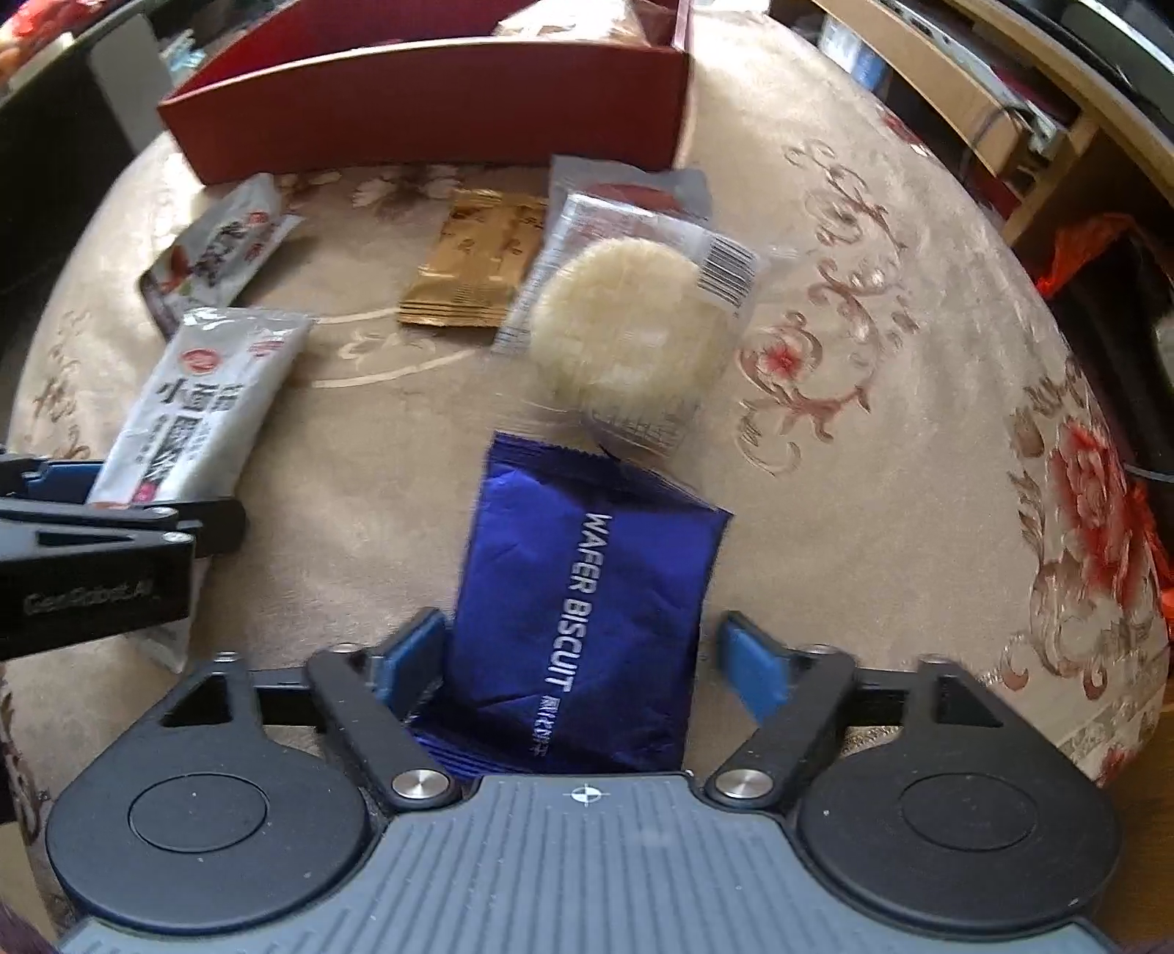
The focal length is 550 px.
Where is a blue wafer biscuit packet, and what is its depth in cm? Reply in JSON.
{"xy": [572, 647], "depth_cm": 12.2}
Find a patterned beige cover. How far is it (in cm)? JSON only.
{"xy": [907, 452], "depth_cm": 17.1}
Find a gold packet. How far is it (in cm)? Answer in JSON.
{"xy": [491, 236], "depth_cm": 18.8}
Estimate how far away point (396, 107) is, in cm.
18.3
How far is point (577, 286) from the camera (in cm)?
14.2
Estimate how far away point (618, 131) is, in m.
0.191
